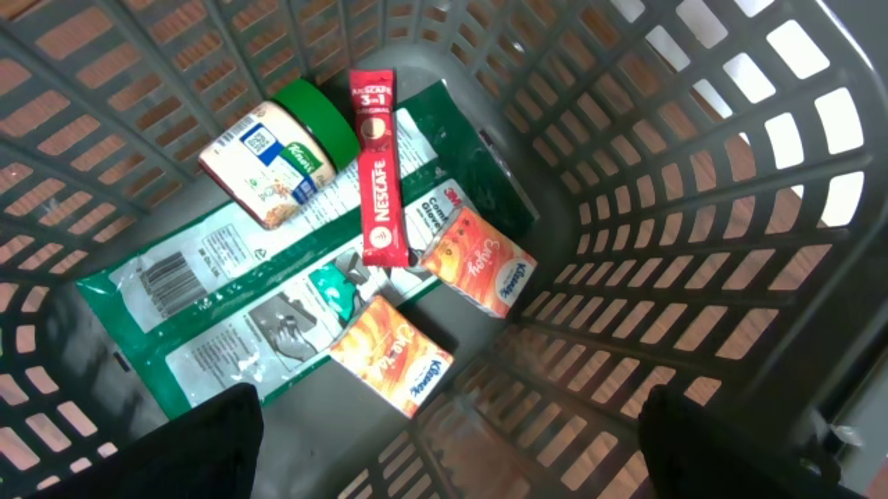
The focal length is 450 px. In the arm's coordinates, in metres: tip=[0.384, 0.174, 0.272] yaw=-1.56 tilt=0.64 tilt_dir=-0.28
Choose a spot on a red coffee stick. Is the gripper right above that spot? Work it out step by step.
Red coffee stick: pixel (378, 167)
Spot straight below the gripper: (377, 345)
Error right in the picture ≈ -0.004 m
Error up in the picture ≈ 0.130 m
Picture right, in the arm's axes = (cos(yaw), sin(yaw)) = (cos(-1.56), sin(-1.56)) = (0.011, -1.000)
Picture up, in the arm's axes = (-sin(yaw), cos(yaw)) = (1.000, 0.011)
Move = error right × picture right + error up × picture up = -0.004 × (0.011, -1.000) + 0.130 × (1.000, 0.011) = (0.130, 0.005) m
Target = tip + move = (0.384, 0.174) + (0.130, 0.005) = (0.514, 0.179) m
Distance to move = √(0.130² + 0.005²) = 0.130 m
Lined up (within 0.02 m)? 0.130 ≥ 0.02, so no
